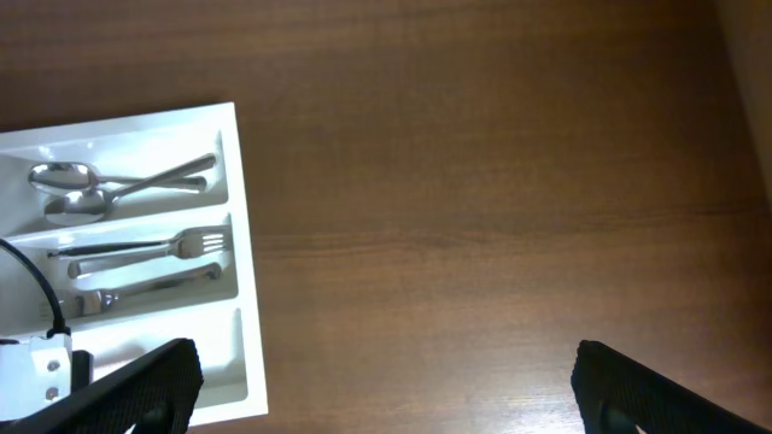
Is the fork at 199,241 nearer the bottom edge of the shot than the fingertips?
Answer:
No.
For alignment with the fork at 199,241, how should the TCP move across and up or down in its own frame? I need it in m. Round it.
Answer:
It's 0.21 m left and 0.14 m down in the gripper's frame.
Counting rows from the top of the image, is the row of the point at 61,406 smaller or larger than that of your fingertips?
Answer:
The row number is larger for the point at 61,406.
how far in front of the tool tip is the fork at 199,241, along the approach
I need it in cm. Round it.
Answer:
That'd be 33 cm.
